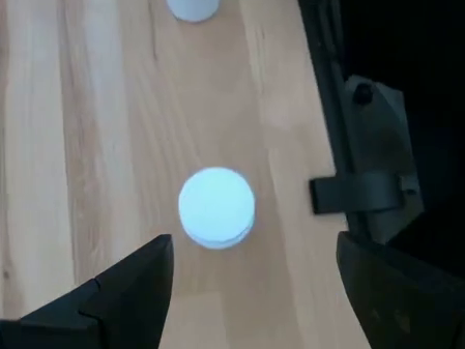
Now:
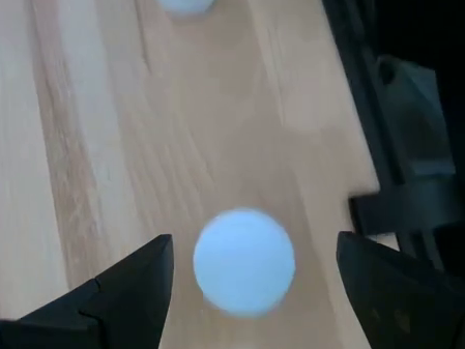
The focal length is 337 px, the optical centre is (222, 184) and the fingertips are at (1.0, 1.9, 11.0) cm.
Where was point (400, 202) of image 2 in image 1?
[351, 188]
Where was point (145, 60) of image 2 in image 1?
[154, 57]
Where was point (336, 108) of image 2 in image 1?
[307, 110]
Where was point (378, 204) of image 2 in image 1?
[333, 188]
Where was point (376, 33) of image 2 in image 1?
[344, 52]
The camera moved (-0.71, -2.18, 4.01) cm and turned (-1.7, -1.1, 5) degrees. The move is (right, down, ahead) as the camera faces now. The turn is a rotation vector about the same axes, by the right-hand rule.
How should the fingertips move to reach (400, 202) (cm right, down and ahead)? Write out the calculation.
Match in image 1: (351, 188)
Lens distortion: small
With the camera's turn undone = (351, 188) rotated by (1.7, 1.1, -5) degrees = (358, 166)
Shift in x = 358 - 400 = -42 px
Pixels from centre = 358 - 222 = 136 px
Depth = (focal length * move right - pixels from centre * move ahead) / shift = (337 * (-0.71) - 136 * 4.01) / (-42) = (-239.27 - 545.36) / (-42) = -784.63 / (-42) = 18.7 cm
Right of the camera = (x - centre x) * depth / focal length = (400 - 222) * 18.7 / 337 = 9.9 cm
Down from the camera = (y - centre y) * depth / focal length = (202 - 184) * 18.7 / 337 = 1.0 cm
From the fingertips = (right, down, depth) - fingertips = (9.9, 1.0, 18.7) - (1.0, 1.9, 11.0) = (8.9, -0.9, 7.7) cm
Is that point where the fingertips would close? no
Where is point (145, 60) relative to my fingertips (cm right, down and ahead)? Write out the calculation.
Match in image 1: (154, 57)
Lens distortion: small
With the camera's turn undone = (154, 57) rotated by (1.7, 1.1, -5) degrees = (149, 52)
Shift in y = 52 - 60 = -8 px, too small to triangulate
Estimated depth ~ 20.8 cm
Right of the camera = (x - centre x) * depth / focal length = (145 - 222) * 20.8 / 337 = -4.8 cm
Down from the camera = (y - centre y) * depth / focal length = (60 - 184) * 20.8 / 337 = -7.7 cm
From the fingertips = (right, down, depth) - fingertips = (-4.8, -7.7, 20.8) - (1.0, 1.9, 11.0) = (-5.8, -9.6, 9.8) cm
Is that point where the fingertips would close? no
